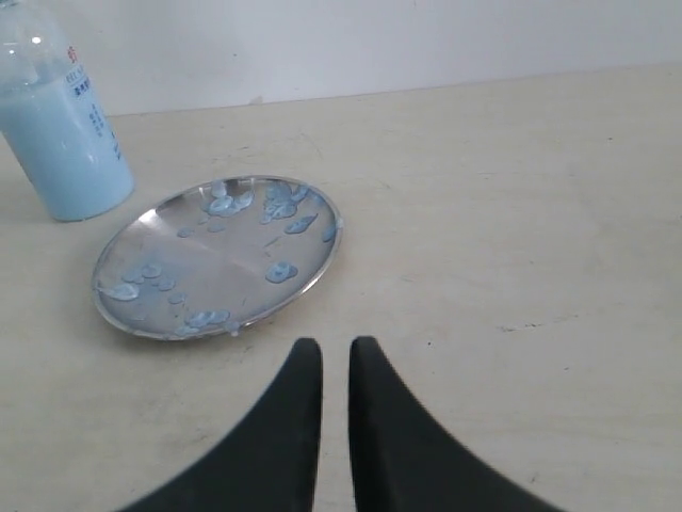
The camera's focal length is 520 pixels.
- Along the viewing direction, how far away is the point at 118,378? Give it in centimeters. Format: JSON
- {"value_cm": 35}
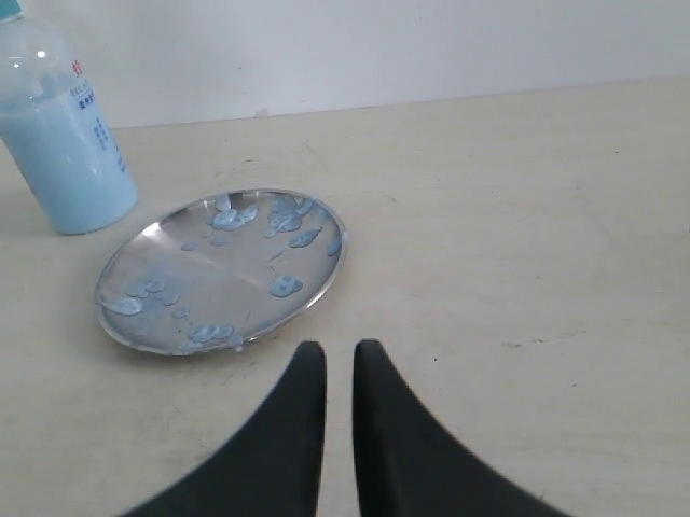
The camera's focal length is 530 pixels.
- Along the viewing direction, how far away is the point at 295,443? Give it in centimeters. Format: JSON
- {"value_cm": 8}
